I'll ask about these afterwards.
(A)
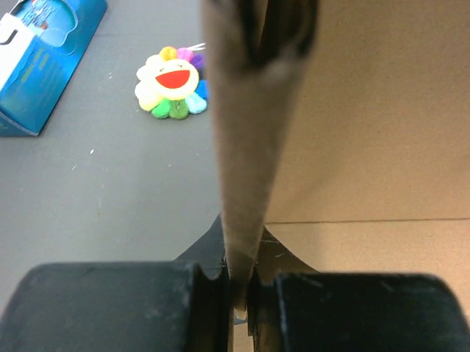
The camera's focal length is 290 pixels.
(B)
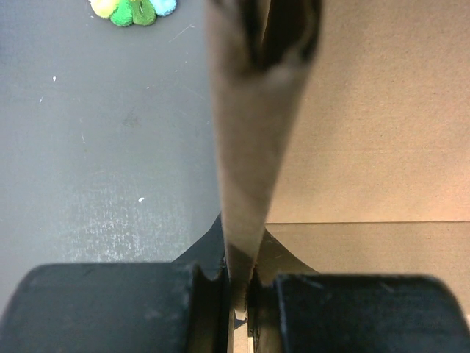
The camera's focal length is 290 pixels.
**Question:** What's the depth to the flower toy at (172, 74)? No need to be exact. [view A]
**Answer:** 24 cm

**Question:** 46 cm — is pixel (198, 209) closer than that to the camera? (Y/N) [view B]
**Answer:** Y

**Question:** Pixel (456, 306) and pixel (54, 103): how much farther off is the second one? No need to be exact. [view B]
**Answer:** 17 cm

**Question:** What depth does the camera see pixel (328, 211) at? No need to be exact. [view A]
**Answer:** 18 cm

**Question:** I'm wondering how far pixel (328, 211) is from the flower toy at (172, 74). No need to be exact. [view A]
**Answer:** 17 cm

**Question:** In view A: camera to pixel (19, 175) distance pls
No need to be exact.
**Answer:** 22 cm

